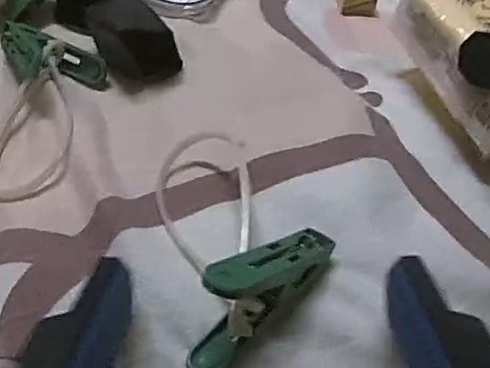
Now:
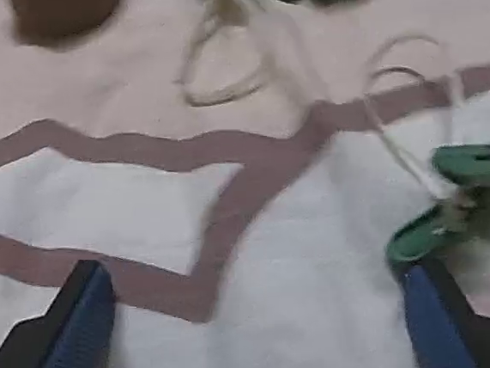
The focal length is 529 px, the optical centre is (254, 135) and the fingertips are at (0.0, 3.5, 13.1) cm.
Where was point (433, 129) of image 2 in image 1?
[228, 222]
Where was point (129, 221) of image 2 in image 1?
out of view
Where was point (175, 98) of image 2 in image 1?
out of view
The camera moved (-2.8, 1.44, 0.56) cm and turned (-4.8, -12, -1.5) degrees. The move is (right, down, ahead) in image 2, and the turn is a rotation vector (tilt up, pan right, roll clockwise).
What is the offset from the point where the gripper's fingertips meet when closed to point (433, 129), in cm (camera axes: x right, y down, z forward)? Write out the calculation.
Same point in image 1: (228, 222)
Lens distortion: too large to triangulate
Depth ~ 14.6 cm
Right of the camera ~ 5.2 cm
Down from the camera ~ -0.2 cm
Offset = (right, down, depth) - fingertips = (5.2, -0.2, 14.6) - (0.0, 3.5, 13.1) = (5.2, -3.7, 1.5) cm
Would closing now pinch that exact spot? no
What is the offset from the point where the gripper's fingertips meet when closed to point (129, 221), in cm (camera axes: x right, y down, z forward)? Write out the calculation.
Same point in image 1: out of view, so can't triangulate
Depth ~ 13.2 cm
Right of the camera = (x - centre x) * depth / focal length = (129 - 254) * 13.2 / 529 = -3.1 cm
Down from the camera = (y - centre y) * depth / focal length = (221 - 135) * 13.2 / 529 = 2.1 cm
Offset = (right, down, depth) - fingertips = (-3.1, 2.1, 13.2) - (0.0, 3.5, 13.1) = (-3.1, -1.4, 0.1) cm
Would closing now pinch that exact spot? maybe
